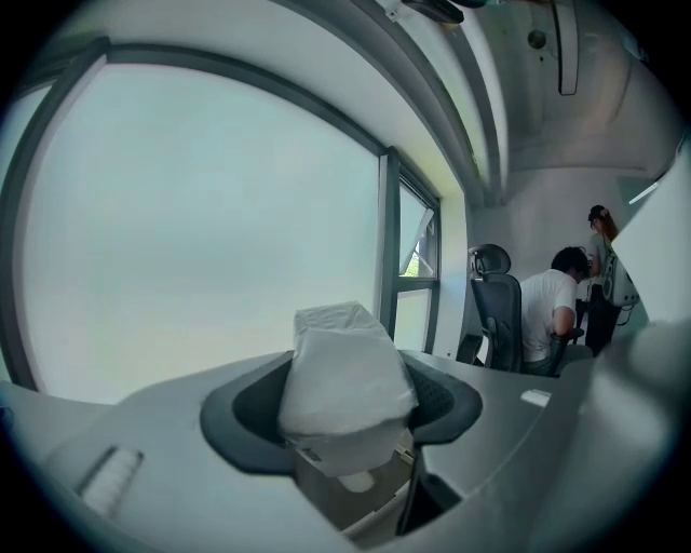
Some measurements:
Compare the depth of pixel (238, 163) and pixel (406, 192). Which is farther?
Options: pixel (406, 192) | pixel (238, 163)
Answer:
pixel (406, 192)
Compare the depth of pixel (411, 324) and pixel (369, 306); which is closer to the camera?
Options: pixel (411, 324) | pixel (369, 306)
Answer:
pixel (369, 306)
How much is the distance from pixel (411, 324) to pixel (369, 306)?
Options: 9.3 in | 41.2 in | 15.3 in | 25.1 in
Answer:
25.1 in
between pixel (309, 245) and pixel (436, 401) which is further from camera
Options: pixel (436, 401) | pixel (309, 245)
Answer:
pixel (309, 245)
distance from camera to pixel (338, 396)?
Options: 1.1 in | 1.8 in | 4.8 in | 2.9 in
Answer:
2.9 in
